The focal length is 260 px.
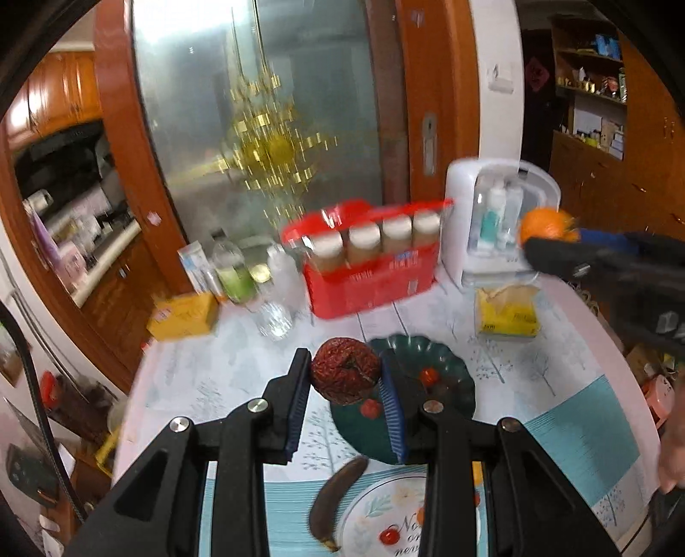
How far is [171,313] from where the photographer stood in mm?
563

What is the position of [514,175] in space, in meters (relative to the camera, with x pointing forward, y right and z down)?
(0.477, 0.407, -0.270)

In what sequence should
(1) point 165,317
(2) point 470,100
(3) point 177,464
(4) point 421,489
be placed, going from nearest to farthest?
1. (3) point 177,464
2. (4) point 421,489
3. (2) point 470,100
4. (1) point 165,317

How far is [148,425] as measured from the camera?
380 millimetres

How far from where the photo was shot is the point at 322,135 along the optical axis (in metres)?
0.516

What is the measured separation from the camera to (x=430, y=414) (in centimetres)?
6.9

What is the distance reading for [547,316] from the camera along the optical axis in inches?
18.76

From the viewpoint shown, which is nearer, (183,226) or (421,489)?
(421,489)

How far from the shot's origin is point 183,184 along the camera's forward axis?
51.7 centimetres

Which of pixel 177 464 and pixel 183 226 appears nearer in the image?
pixel 177 464

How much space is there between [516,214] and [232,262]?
2.263 feet

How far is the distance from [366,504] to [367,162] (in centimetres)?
68.3

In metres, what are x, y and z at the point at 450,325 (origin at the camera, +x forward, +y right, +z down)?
(0.510, 0.227, 0.072)

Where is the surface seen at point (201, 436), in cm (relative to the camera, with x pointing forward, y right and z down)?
(6.3, -4.3, 4.4)

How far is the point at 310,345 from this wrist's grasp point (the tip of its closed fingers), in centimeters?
39.8

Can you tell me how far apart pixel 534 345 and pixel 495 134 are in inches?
20.44

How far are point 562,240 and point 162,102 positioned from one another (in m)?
0.704

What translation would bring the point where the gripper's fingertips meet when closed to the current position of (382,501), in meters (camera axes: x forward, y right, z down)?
(0.152, 0.059, 0.264)

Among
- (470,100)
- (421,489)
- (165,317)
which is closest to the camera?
(421,489)

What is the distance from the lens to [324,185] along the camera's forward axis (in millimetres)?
595

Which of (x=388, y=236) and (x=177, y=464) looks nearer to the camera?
(x=177, y=464)

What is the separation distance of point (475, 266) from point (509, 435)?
51.5cm

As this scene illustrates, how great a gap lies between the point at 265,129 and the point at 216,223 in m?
0.266

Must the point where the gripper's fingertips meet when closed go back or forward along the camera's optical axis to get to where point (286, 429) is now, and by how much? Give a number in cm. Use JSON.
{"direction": "back", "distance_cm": 6.2}

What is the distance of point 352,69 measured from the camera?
1.408 ft

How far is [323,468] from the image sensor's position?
33.1cm

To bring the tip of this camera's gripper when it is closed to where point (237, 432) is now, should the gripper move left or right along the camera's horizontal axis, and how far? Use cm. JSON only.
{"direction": "left", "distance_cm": 2.8}
